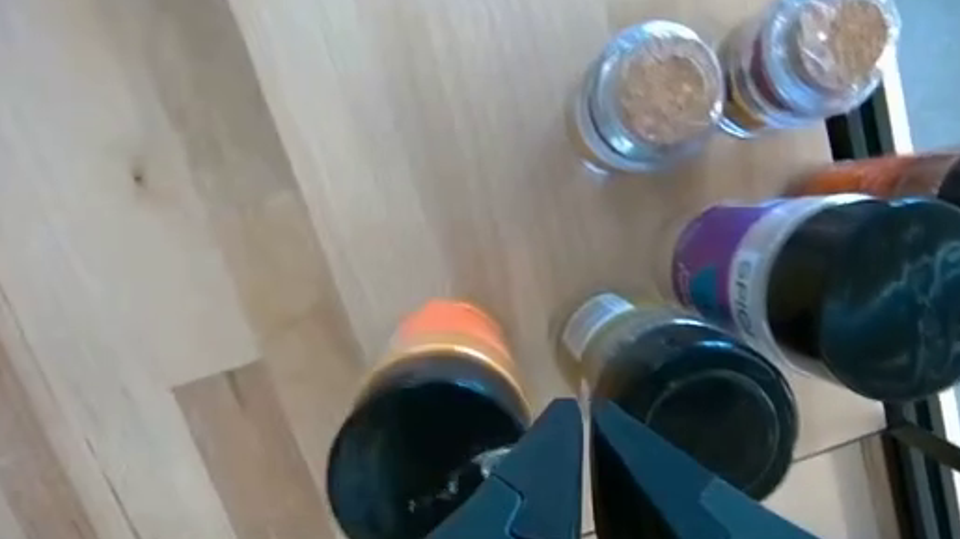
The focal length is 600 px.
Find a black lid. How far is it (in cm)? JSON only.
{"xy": [888, 278], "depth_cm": 12.5}
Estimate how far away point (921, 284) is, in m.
0.12
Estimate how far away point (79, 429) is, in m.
0.27
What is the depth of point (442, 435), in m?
0.12
